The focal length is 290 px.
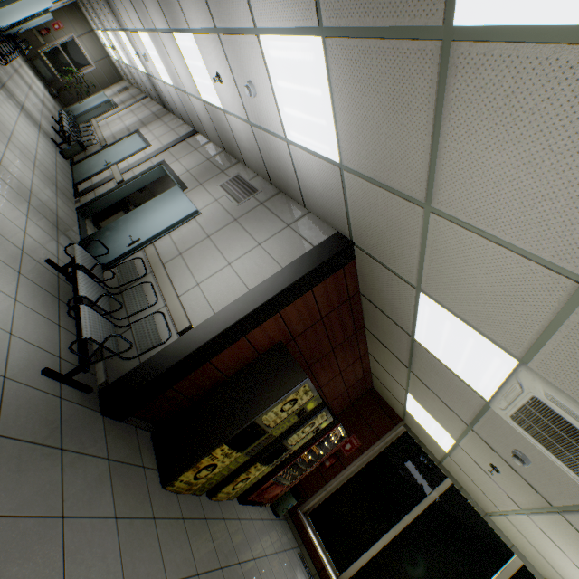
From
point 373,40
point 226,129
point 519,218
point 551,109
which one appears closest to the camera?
point 551,109

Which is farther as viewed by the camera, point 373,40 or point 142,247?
point 142,247

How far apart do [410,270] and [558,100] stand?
172cm

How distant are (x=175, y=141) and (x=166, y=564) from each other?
7.91m

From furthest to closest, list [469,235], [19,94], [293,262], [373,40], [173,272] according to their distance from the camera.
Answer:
[19,94], [173,272], [293,262], [469,235], [373,40]

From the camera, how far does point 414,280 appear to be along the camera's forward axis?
2.82 m

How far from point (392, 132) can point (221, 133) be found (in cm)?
450

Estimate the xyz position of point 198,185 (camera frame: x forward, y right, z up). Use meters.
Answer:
(5.51, -1.73, 1.99)

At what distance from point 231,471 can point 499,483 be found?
12.0ft

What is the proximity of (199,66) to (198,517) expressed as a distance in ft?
20.1

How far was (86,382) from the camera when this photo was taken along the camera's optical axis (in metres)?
3.05

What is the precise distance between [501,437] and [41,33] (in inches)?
811

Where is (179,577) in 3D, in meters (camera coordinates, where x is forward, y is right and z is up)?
(2.55, -0.97, -2.54)

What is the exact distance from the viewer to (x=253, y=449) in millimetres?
3666

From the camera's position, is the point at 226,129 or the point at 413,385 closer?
the point at 413,385

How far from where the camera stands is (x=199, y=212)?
15.0ft

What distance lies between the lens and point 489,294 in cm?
209

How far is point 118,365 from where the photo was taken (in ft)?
10.9

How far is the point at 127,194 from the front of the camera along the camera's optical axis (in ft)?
21.4

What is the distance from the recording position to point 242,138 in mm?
4656

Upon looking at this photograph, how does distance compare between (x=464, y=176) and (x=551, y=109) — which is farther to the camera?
(x=464, y=176)

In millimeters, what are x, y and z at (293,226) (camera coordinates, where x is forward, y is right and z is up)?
(3986, 56, 866)

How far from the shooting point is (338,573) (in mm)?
5535
